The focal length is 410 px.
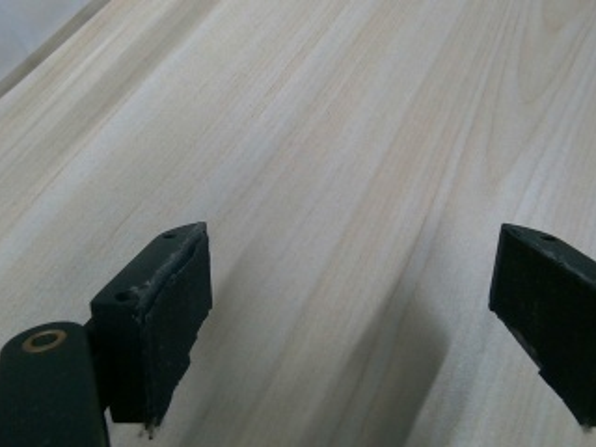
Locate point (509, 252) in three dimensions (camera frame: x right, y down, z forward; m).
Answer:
(0.046, 0.006, 0.085)

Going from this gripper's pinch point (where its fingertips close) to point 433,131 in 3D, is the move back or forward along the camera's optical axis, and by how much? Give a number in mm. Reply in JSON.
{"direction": "forward", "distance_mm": 30}

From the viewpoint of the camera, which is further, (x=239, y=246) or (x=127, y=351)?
(x=239, y=246)

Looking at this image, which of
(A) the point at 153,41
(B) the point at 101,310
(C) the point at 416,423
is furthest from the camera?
(A) the point at 153,41

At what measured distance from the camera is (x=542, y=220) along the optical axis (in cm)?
13.4

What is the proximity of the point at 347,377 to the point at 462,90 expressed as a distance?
0.113 meters

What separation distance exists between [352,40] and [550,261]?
11.6cm

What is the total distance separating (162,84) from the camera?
141mm

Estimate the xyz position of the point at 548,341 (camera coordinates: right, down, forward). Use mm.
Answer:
(48, 23, 75)

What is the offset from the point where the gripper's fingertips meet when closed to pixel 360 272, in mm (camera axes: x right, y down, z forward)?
(4, 8, 10)

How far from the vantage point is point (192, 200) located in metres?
0.127

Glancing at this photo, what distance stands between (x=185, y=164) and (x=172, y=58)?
43 mm

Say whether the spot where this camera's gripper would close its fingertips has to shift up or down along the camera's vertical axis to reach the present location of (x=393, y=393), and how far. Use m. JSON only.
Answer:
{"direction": "down", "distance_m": 0.040}

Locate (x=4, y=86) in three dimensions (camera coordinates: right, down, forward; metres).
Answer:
(-0.096, -0.045, 0.136)

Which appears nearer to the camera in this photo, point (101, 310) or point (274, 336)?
point (101, 310)

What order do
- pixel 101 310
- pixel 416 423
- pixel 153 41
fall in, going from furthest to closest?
pixel 153 41
pixel 416 423
pixel 101 310

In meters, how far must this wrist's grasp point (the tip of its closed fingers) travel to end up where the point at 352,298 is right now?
0.017

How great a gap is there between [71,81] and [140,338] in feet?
0.363

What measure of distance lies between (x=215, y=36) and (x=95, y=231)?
83 mm

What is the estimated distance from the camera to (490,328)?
0.120 m

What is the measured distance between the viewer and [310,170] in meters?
0.134

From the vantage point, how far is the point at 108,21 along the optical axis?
0.489 feet

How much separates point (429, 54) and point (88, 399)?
15.7 cm

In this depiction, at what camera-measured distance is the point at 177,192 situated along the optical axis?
5.02 inches

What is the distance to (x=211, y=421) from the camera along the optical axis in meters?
0.106

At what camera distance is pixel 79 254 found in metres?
0.119

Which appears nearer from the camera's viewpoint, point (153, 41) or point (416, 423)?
point (416, 423)
